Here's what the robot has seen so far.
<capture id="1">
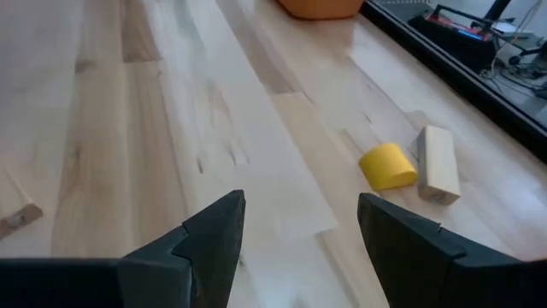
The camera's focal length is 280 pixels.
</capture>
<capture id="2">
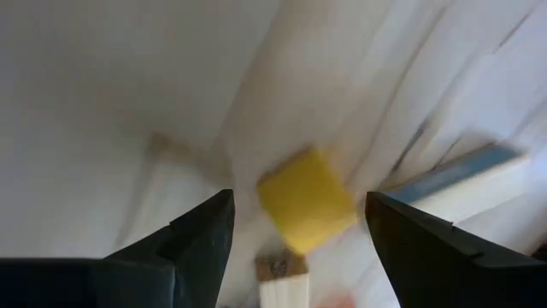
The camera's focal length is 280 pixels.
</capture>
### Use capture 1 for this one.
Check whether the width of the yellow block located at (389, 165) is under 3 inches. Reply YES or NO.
YES.

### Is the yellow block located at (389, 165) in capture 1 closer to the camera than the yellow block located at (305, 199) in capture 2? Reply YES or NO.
NO.

